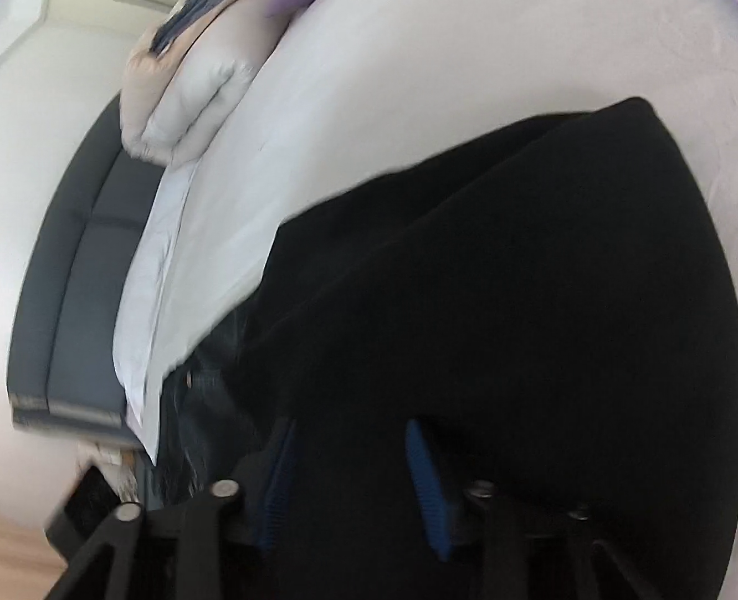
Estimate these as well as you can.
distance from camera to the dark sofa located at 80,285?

117.8cm.

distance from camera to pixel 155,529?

5.4cm.

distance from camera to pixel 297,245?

19.8cm.

